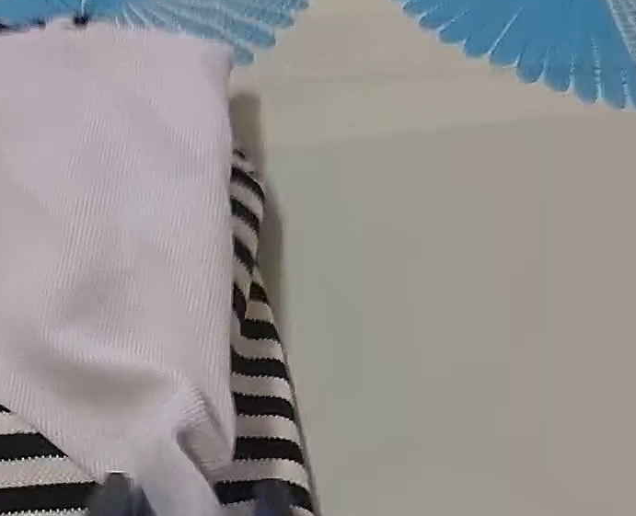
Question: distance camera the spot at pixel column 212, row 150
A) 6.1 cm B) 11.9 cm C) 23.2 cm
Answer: C) 23.2 cm

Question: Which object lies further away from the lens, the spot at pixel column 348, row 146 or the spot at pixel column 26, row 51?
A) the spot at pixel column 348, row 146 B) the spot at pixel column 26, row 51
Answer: A) the spot at pixel column 348, row 146

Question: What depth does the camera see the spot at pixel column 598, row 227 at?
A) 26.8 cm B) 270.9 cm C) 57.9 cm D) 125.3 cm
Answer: A) 26.8 cm

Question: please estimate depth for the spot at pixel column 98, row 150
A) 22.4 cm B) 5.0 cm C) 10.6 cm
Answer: A) 22.4 cm

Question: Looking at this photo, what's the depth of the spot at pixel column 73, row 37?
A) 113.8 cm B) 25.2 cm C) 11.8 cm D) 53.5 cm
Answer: B) 25.2 cm

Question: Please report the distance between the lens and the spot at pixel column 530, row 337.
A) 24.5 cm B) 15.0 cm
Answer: A) 24.5 cm

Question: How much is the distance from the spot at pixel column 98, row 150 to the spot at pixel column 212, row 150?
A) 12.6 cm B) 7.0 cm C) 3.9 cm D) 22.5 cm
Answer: C) 3.9 cm

